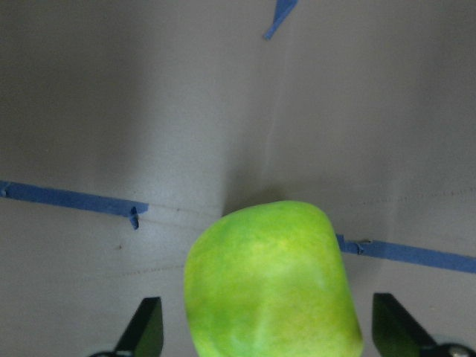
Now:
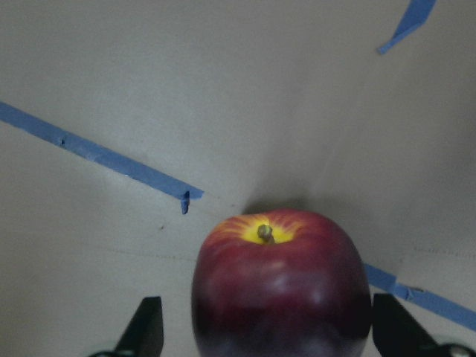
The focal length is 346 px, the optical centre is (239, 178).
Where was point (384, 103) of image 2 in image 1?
[285, 80]
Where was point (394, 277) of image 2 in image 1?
[342, 235]
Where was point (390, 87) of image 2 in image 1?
[285, 65]
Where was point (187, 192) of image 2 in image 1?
[133, 208]
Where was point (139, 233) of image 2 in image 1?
[100, 258]
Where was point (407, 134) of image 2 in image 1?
[314, 104]
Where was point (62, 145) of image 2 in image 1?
[7, 195]
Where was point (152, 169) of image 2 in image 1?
[94, 195]
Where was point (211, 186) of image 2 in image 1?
[153, 196]
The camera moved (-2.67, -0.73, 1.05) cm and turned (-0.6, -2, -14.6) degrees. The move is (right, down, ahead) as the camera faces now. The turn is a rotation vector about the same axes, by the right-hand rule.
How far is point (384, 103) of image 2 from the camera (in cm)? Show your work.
Same point in image 1: (285, 80)
Lens distortion: small
Corrected for the turn = (285, 80) rotated by (0.6, 2, 14.6) degrees = (321, 92)
Disparity in x = 321 - 384 = -63 px
Pixels from centre = 321 - 239 = 82 px
Depth = (focal length * move right - pixels from centre * move ahead) / disparity = (346 * (-2.67) - 82 * 1.05) / (-63) = (-923.82 - 86.1) / (-63) = -1009.92 / (-63) = 16.0 cm
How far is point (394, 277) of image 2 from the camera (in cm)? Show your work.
Same point in image 1: (342, 235)
Lens distortion: small
Corrected for the turn = (342, 235) rotated by (0.6, 2, 14.6) degrees = (337, 258)
Disparity in x = 337 - 394 = -57 px
Pixels from centre = 337 - 239 = 98 px
Depth = (focal length * move right - pixels from centre * move ahead) / disparity = (346 * (-2.67) - 98 * 1.05) / (-57) = (-923.82 - 102.9) / (-57) = -1026.72 / (-57) = 18.0 cm
